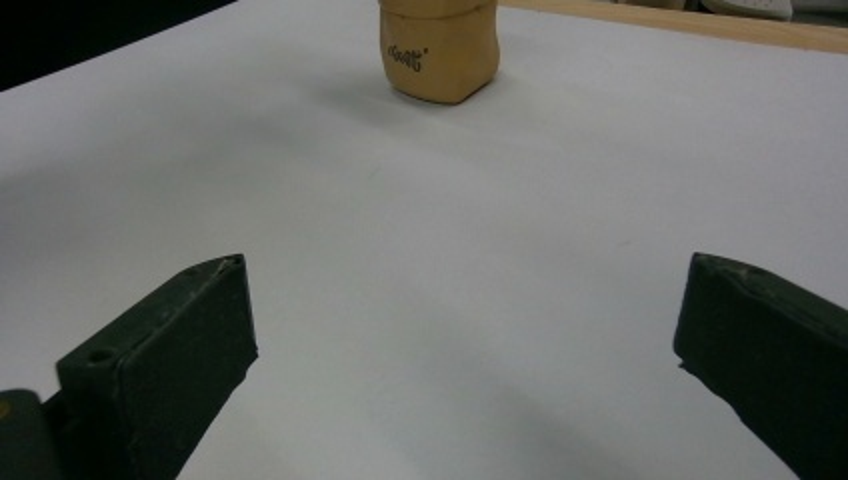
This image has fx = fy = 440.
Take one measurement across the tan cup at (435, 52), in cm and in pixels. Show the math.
Actual span ≈ 7.9 cm
Opposite edges: (383, 52), (499, 52)
Span in pixels = 499 - 383 = 116 px
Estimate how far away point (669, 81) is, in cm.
28.0
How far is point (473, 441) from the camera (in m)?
0.141
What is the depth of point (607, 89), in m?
0.285
